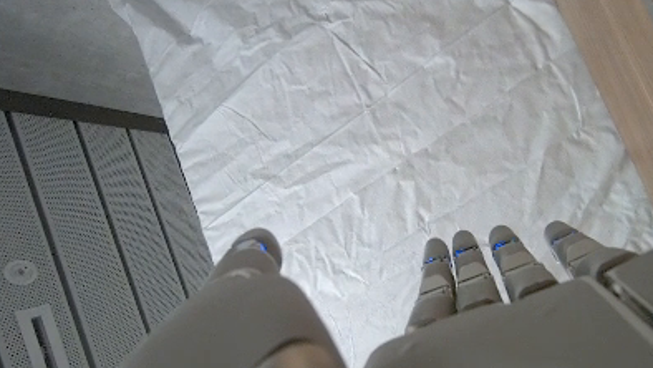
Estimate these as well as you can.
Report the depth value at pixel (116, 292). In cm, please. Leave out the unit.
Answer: 147.0
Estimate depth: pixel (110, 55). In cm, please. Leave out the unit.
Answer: 155.7
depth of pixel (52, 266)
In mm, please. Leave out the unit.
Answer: 1357
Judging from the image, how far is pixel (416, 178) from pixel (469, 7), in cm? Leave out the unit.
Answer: 28.3
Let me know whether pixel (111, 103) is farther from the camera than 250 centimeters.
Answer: no
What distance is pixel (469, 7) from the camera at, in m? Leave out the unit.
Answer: 0.616
